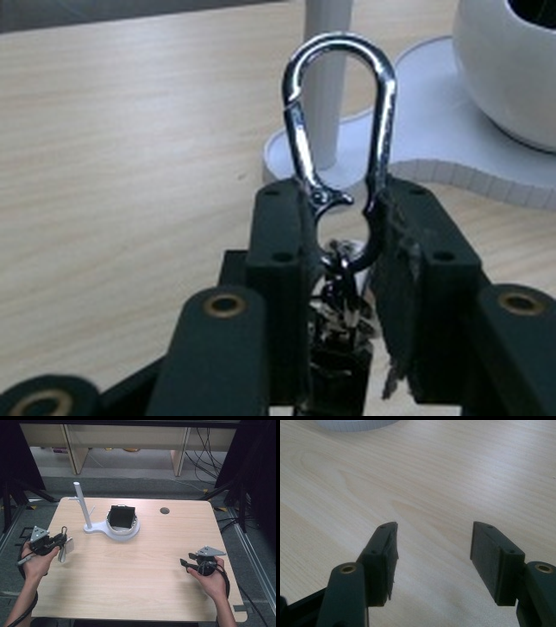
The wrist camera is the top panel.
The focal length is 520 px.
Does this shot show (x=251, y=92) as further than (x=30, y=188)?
Yes

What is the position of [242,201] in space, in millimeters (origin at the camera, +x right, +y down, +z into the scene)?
(-19, -4, 277)

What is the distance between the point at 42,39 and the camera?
1.296 ft

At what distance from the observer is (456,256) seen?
0.078m

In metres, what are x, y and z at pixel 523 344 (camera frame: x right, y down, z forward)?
(0.029, 0.016, 0.061)

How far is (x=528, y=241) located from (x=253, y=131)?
16.6 cm

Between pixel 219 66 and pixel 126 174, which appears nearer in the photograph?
pixel 126 174

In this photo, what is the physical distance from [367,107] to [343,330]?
26.0cm

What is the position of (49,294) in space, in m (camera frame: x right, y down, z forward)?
(-0.101, 0.038, 0.237)

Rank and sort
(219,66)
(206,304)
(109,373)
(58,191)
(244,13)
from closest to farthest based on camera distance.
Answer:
(206,304)
(109,373)
(58,191)
(219,66)
(244,13)

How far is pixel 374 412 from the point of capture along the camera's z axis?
0.660 ft

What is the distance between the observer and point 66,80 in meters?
0.355

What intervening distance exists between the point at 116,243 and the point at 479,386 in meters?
0.213

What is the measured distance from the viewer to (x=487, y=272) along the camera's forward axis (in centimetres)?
24.6

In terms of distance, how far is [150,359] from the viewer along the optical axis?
0.707 ft

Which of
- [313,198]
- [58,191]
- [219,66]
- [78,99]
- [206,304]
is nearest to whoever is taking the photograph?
[206,304]

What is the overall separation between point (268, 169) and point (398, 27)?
0.707ft

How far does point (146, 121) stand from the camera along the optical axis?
12.80 inches

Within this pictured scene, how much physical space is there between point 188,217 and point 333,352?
0.184m

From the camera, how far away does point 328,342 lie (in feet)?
0.313

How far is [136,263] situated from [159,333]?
1.58 inches

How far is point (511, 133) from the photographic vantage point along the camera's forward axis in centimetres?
28.2

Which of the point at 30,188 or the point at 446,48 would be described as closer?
the point at 30,188
